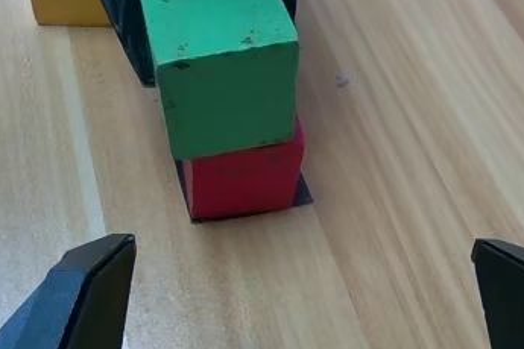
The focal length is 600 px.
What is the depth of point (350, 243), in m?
0.23
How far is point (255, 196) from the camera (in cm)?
22.3
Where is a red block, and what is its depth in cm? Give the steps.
Location: (243, 182)
Opposite edges: (189, 203), (303, 158)
Apparent span = √((303 − 189)² + (203 − 158)²) = 123 px
Physical span ≈ 4.4 cm
Distance from the camera = focal length × physical span / apparent span = 600 × 4.4 / 123 = 21.5 cm
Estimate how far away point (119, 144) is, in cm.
24.4
